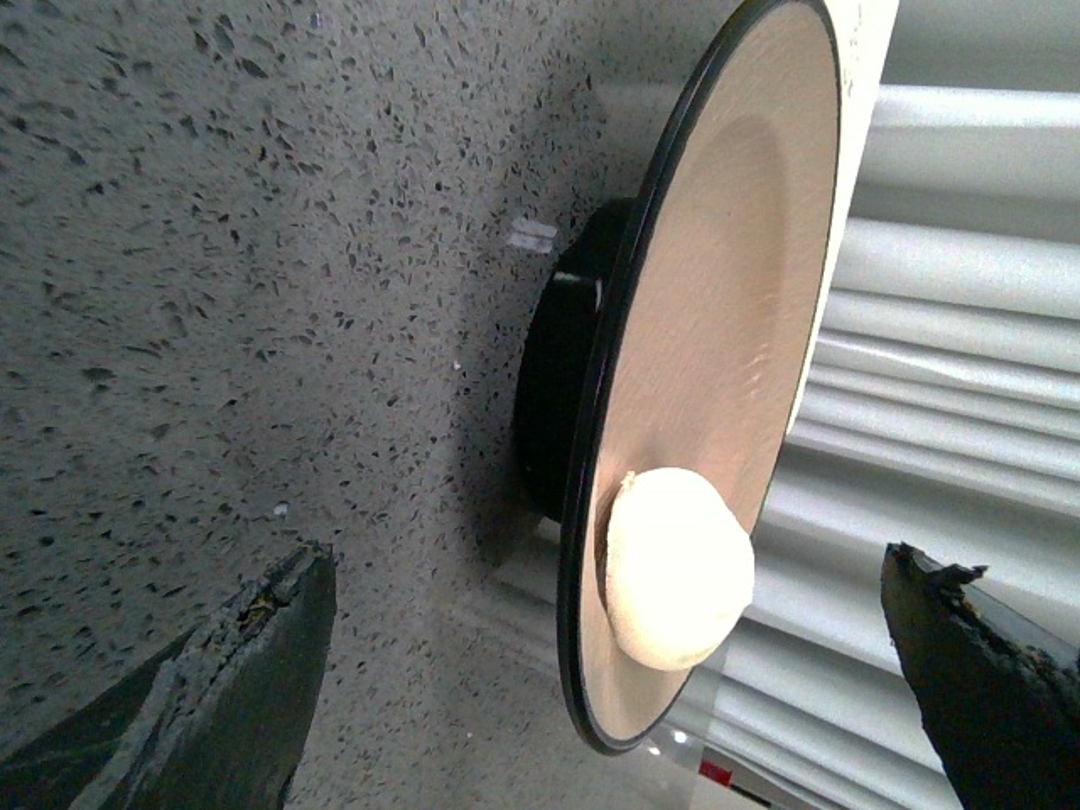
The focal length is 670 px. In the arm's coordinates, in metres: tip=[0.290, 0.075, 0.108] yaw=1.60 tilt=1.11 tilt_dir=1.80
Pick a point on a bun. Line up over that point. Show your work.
Bun: at (679, 566)
Where the gripper would land: (304, 482)
Error right in the picture ~ 0.071 m
Error up in the picture ~ -0.041 m
Picture right, in the arm's axes = (cos(yaw), sin(yaw)) = (cos(1.60), sin(1.60)) = (-0.029, 1.000)
Picture up, in the arm's axes = (-sin(yaw), cos(yaw)) = (-1.000, -0.029)
Move = error right * picture right + error up * picture up = 0.071 * (-0.029, 1.000) + (-0.041) * (-1.000, -0.029) = (0.039, 0.072) m
New position = tip + move = (0.290, 0.075) + (0.039, 0.072) = (0.329, 0.147) m
Length of the move = sqrt(0.039**2 + 0.072**2) = 0.082 m
Lined up already (within 0.02 m)? 0.082 >= 0.02, so no
